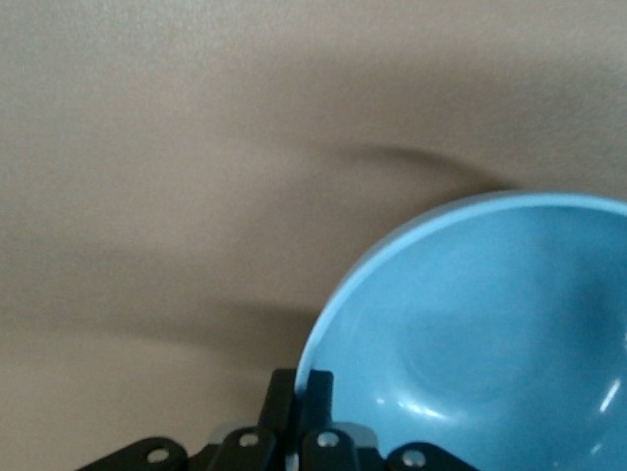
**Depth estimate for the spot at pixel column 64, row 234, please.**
Roughly 195 mm.

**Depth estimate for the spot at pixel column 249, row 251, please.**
Roughly 193 mm.

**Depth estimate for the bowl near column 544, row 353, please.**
Roughly 187 mm.

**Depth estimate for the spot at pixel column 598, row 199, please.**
Roughly 126 mm.

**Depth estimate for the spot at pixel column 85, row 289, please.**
Roughly 203 mm.

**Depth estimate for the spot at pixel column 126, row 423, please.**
Roughly 223 mm.

